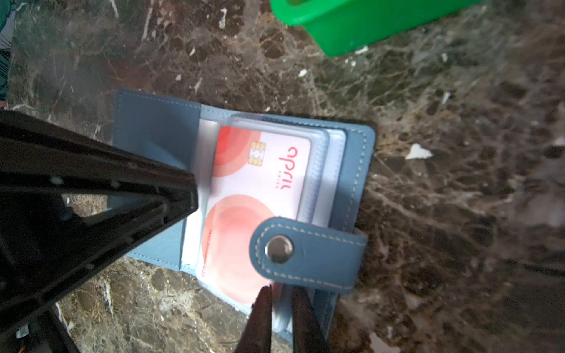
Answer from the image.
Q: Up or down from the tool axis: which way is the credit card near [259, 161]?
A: up
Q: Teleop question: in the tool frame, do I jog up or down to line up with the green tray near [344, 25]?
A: up
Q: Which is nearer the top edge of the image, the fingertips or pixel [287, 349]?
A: the fingertips
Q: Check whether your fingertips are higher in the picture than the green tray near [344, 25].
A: no
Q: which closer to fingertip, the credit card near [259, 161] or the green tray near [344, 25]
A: the credit card
